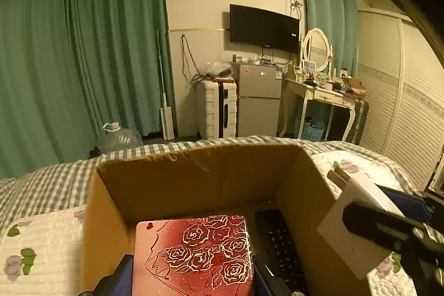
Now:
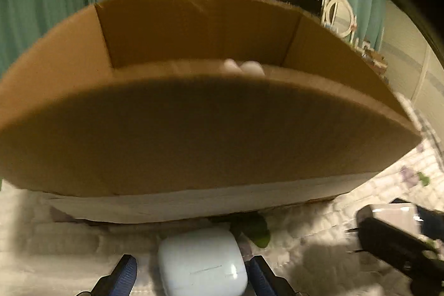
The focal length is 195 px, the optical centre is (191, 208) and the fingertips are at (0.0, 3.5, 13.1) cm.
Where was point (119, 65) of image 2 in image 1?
[128, 215]
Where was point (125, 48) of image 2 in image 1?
[132, 204]
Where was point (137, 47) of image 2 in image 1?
[143, 203]
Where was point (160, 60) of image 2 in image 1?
[165, 210]
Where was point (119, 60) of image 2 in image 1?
[127, 212]
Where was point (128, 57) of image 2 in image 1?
[136, 210]
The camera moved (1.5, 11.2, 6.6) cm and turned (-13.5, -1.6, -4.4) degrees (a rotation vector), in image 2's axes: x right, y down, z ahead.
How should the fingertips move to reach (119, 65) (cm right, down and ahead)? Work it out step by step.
In image 1: (128, 215)
Lens distortion: too large to triangulate
Estimated depth ≈ 16.3 cm
Right of the camera ≈ -8.2 cm
Down from the camera ≈ -16.1 cm
From the fingertips = (right, down, depth) − fingertips = (-8.2, -16.1, 16.3) − (0.0, 3.5, 13.1) = (-8.2, -19.6, 3.2) cm
Between the fingers? no
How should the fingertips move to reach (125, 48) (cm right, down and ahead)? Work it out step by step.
In image 1: (132, 204)
Lens distortion: too large to triangulate
Estimated depth ≈ 14.5 cm
Right of the camera ≈ -7.1 cm
Down from the camera ≈ -17.1 cm
From the fingertips = (right, down, depth) − fingertips = (-7.1, -17.1, 14.5) − (0.0, 3.5, 13.1) = (-7.1, -20.6, 1.4) cm
Between the fingers? no
